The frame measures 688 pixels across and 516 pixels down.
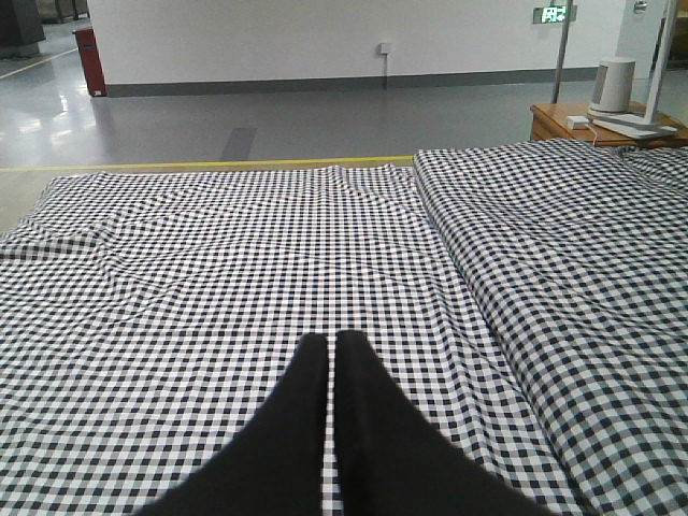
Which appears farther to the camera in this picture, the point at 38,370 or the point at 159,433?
the point at 38,370

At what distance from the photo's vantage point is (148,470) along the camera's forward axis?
62.9cm

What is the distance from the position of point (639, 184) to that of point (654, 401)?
0.667m

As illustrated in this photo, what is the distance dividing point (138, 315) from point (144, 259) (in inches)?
7.61

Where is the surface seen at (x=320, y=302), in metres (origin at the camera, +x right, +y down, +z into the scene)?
(-0.018, 0.117, 0.928)

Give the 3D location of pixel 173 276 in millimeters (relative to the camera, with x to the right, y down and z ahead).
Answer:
(-299, 79, 1015)

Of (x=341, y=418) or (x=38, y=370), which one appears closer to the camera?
(x=341, y=418)

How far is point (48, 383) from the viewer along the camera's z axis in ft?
2.542

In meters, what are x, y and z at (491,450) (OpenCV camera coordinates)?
(0.190, 0.255, 0.637)

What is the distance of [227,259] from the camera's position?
1.066m

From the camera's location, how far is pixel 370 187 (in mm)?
1376

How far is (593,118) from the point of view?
1824 millimetres

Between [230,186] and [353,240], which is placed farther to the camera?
[230,186]

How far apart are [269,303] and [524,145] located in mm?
851

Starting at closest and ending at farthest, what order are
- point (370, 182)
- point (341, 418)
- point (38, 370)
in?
point (341, 418)
point (38, 370)
point (370, 182)

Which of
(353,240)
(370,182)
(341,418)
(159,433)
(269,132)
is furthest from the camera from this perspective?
(269,132)

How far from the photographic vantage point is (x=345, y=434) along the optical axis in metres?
0.093

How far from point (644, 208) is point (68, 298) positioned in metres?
1.079

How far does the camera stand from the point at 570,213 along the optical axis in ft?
3.440

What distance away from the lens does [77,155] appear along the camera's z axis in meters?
3.290

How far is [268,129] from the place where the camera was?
364.8 centimetres

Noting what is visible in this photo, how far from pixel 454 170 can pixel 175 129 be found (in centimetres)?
284.1

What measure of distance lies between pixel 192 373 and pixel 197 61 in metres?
4.109
